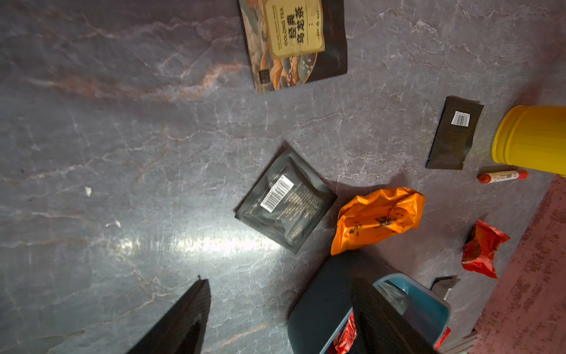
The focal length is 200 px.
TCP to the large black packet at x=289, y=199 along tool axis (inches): 4.3
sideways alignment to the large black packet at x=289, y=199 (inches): 0.4 to the right
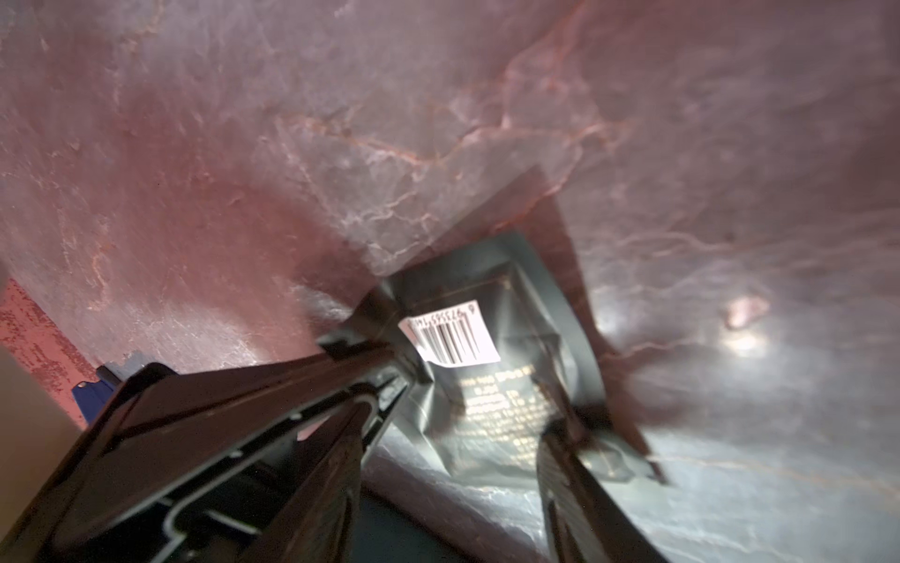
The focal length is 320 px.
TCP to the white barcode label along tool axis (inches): 0.6
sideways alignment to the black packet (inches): 0.7 to the right
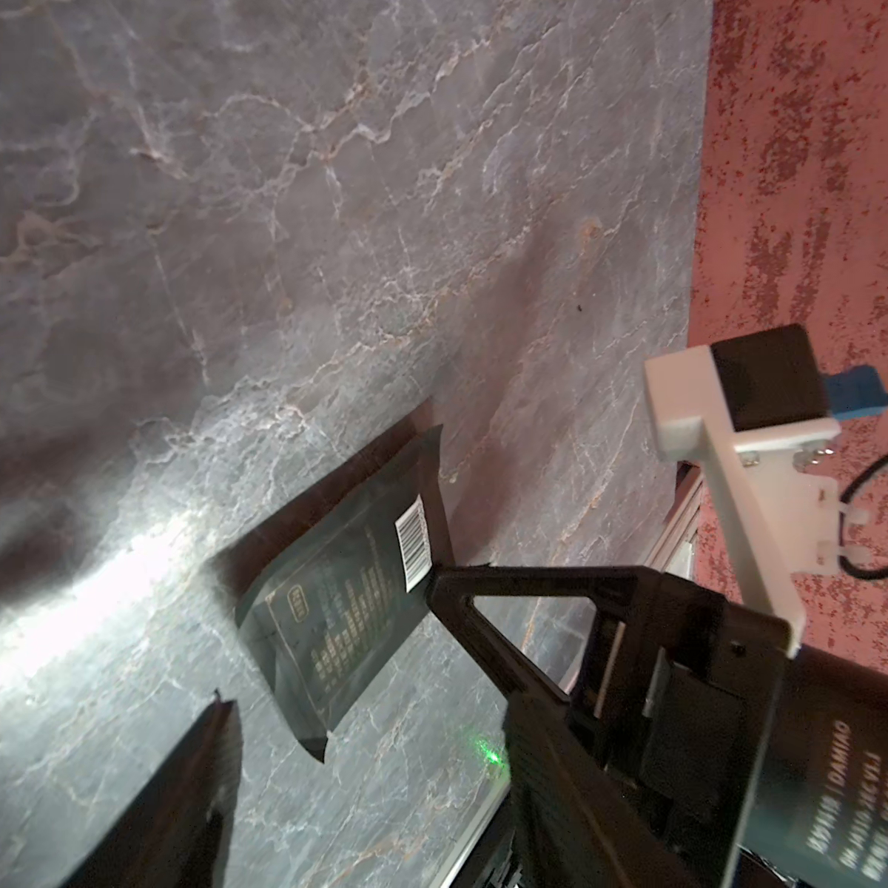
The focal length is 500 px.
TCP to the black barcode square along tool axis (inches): 3.4
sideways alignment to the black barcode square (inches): 0.6 to the right
